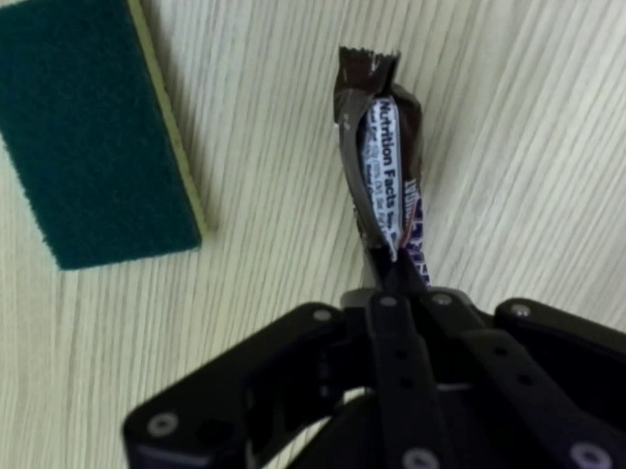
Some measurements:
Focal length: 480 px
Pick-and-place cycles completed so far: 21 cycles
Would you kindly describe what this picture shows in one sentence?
A black gripper holds a brown wrapper with a nutrition label above a pale wood-grain surface, with a dark green and yellow sponge lying to the left.
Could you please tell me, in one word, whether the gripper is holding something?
Yes
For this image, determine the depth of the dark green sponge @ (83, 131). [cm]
18.9 centimeters
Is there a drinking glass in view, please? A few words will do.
No, there isn't one.
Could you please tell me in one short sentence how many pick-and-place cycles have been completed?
So far, 21 cycles have been completed.
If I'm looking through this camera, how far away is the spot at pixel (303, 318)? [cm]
11.9 centimeters
